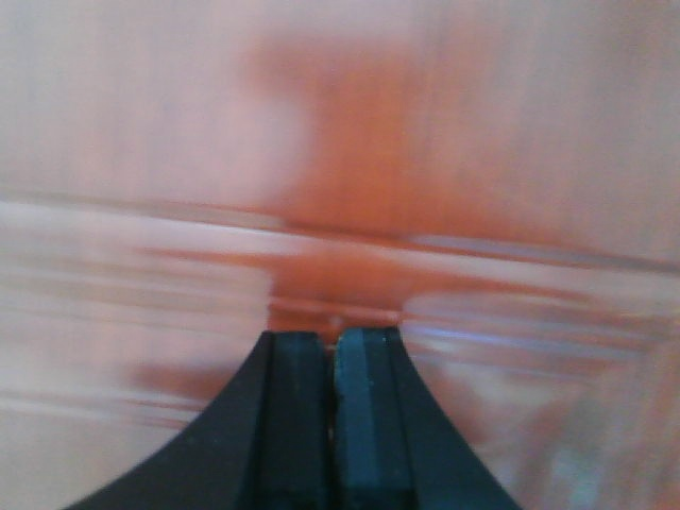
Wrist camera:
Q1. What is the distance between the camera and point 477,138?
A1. 11.6 cm from the camera.

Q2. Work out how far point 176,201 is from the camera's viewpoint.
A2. Looks like 12.3 cm.

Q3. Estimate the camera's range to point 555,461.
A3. Looks like 13.4 cm.

